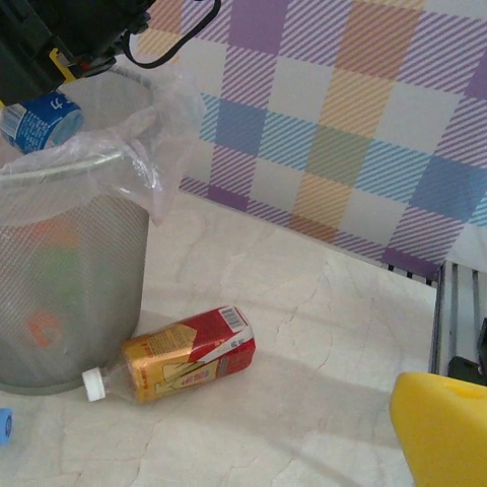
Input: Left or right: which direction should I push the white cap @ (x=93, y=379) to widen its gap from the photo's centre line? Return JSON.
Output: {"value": "left"}
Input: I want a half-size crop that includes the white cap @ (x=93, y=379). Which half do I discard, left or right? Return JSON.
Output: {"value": "right"}
